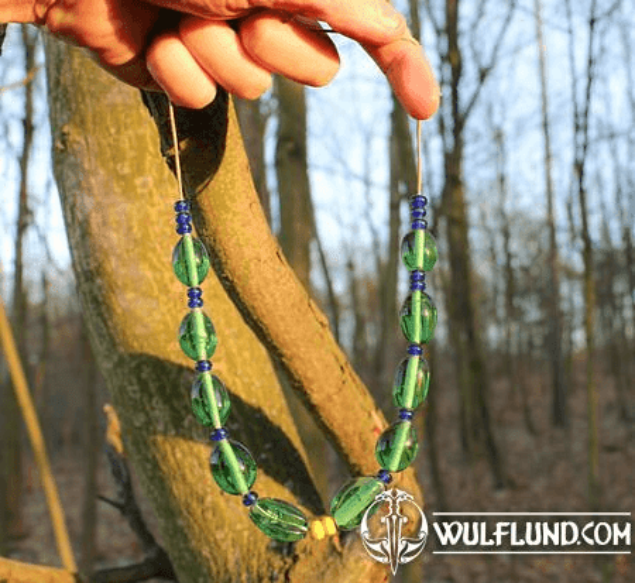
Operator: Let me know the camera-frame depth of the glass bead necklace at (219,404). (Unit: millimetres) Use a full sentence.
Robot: The glass bead necklace at (219,404) has a depth from the camera of 351mm.
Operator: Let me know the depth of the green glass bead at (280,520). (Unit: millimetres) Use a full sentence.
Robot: The green glass bead at (280,520) has a depth from the camera of 358mm.
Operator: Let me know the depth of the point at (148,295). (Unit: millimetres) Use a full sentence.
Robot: The point at (148,295) has a depth from the camera of 435mm.
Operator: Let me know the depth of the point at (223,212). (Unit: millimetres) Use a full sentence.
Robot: The point at (223,212) has a depth from the camera of 351mm.
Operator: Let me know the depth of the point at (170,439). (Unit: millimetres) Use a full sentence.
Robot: The point at (170,439) has a depth from the camera of 424mm.
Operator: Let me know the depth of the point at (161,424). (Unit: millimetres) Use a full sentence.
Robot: The point at (161,424) has a depth from the camera of 427mm.
